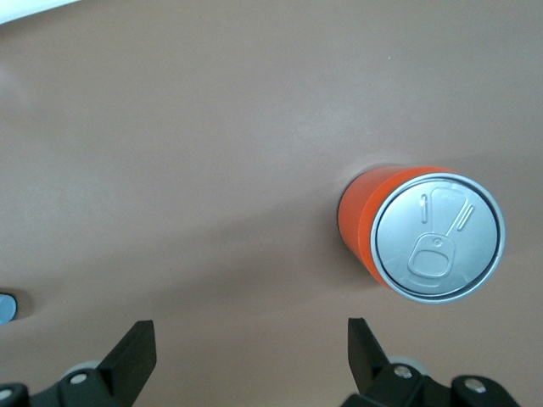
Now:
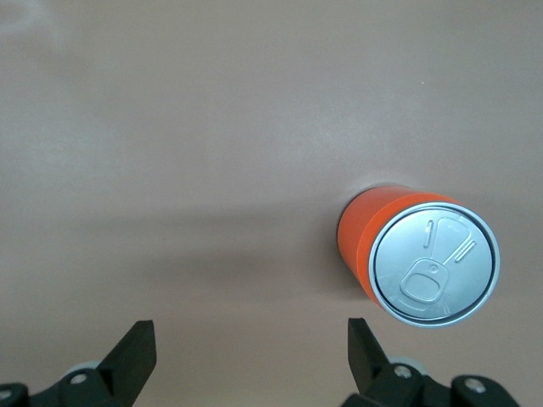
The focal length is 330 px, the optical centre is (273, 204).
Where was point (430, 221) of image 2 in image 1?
[423, 195]
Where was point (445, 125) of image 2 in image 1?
[422, 95]
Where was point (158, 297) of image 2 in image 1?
[177, 326]
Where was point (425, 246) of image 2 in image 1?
[424, 221]
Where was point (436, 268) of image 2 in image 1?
[440, 241]
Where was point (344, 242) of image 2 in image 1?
[346, 233]
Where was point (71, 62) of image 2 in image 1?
[43, 117]
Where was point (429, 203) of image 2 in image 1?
[419, 178]
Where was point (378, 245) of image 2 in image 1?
[377, 230]
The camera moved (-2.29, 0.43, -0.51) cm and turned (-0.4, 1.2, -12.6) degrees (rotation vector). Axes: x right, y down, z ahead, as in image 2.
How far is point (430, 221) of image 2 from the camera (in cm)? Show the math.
Match in image 1: (423, 195)
Lens distortion: small
Corrected for the turn = (423, 195) rotated by (0.4, -1.2, 12.6) degrees = (413, 225)
Parallax in x = 413 - 430 = -17 px
Pixels from centre = 413 - 273 = 140 px
Depth = (focal length * move right - pixels from centre * move ahead) / parallax = (330 * (-2.29) - 140 * (-0.51)) / (-17) = (-755.7 - (-71.4)) / (-17) = -684.3 / (-17) = 40.3 cm
